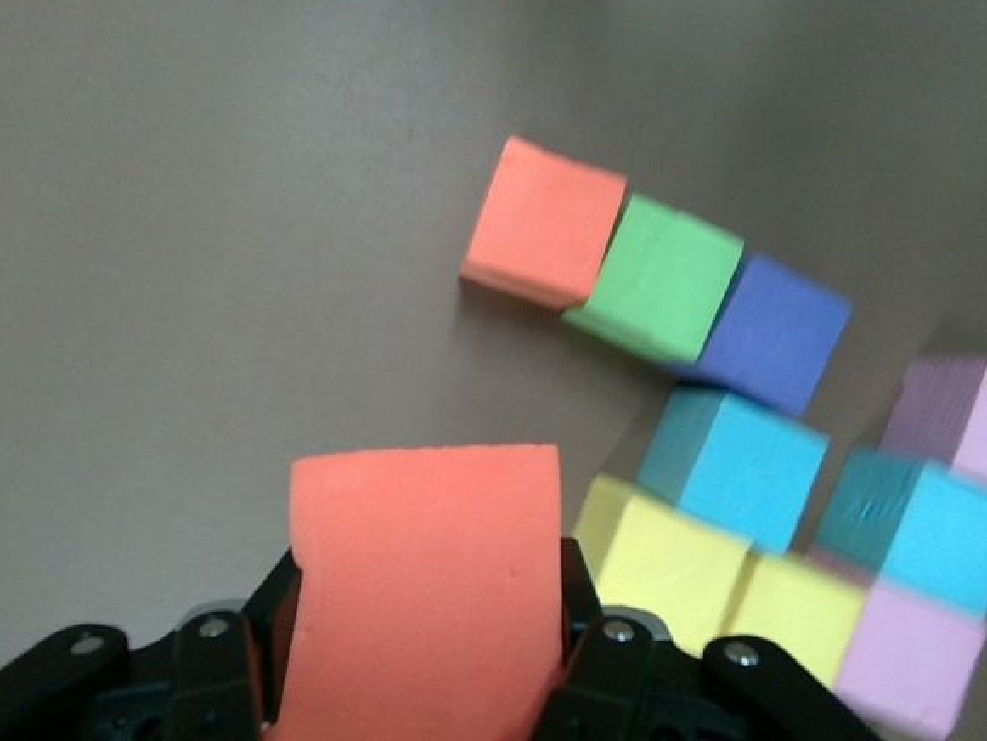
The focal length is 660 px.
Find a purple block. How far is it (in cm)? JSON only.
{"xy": [780, 323], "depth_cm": 31.6}
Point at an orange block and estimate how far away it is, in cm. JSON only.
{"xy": [428, 638], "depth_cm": 12.3}
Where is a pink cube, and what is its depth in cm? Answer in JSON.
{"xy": [911, 656], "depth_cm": 32.1}
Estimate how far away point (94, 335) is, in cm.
33.5
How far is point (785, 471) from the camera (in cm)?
31.2
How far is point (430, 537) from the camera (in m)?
0.13
